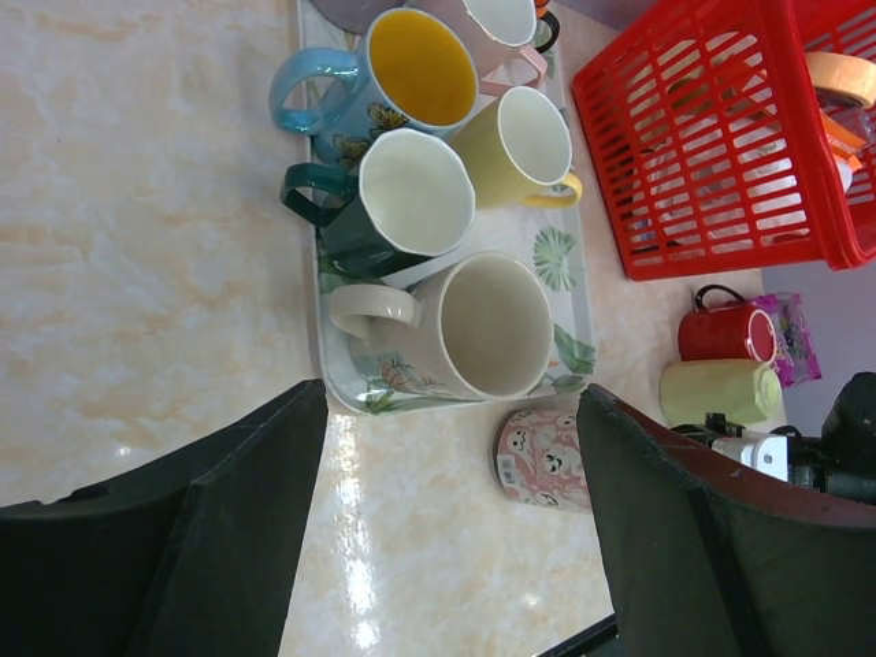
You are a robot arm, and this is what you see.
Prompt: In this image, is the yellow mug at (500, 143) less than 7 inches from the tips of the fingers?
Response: No.

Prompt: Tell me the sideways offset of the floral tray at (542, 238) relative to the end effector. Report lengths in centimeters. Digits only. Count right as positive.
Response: 9.8

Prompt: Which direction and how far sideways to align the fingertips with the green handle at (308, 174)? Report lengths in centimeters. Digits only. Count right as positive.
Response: -8.3

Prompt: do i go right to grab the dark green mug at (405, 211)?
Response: No.

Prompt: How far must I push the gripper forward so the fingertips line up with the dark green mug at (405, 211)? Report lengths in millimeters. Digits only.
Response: 209

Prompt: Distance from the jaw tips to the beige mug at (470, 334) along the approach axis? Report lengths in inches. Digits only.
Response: 7.0

